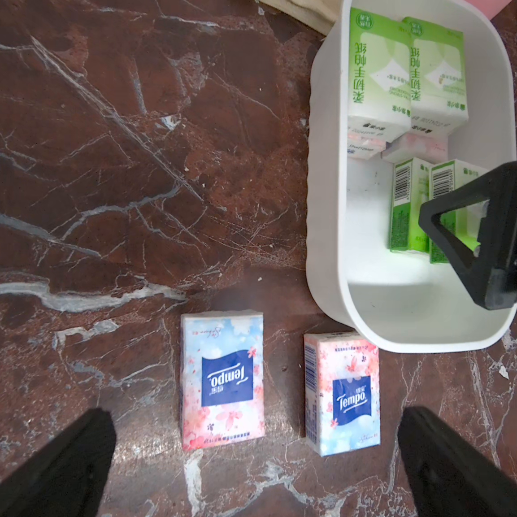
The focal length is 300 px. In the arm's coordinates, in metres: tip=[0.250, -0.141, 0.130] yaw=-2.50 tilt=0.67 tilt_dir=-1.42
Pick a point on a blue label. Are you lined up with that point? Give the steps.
Blue label: pixel (228, 372)
Going straight down, the gripper lands at: (201, 359)
Error right in the image ~ 0.016 m
Error up in the image ~ -0.008 m
Image right, in the arm's axes = (cos(yaw), sin(yaw)) = (cos(-2.50), sin(-2.50)) = (-0.801, -0.598)
Image up, in the arm's axes = (-sin(yaw), cos(yaw)) = (0.598, -0.801)
Move = error right * image right + error up * image up = 0.016 * (-0.801, -0.598) + (-0.008) * (0.598, -0.801) = (-0.018, -0.003) m
Target = tip + move = (0.250, -0.141) + (-0.018, -0.003) = (0.232, -0.144) m
Distance to move = sqrt((-0.018)**2 + (-0.003)**2) = 0.018 m
Lined up (within 0.02 m)? 0.018 < 0.02, so yes
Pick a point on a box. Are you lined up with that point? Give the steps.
Box: pixel (223, 336)
Going straight down, the gripper lands at: (201, 359)
Error right in the image ~ 0.013 m
Error up in the image ~ 0.012 m
Image right, in the arm's axes = (cos(yaw), sin(yaw)) = (cos(-2.50), sin(-2.50)) = (-0.801, -0.598)
Image up, in the arm's axes = (-sin(yaw), cos(yaw)) = (0.598, -0.801)
Move = error right * image right + error up * image up = 0.013 * (-0.801, -0.598) + 0.012 * (0.598, -0.801) = (-0.003, -0.017) m
Target = tip + move = (0.250, -0.141) + (-0.003, -0.017) = (0.247, -0.158) m
Distance to move = sqrt((-0.003)**2 + (-0.017)**2) = 0.017 m
Lined up (within 0.02 m)? 0.017 < 0.02, so yes
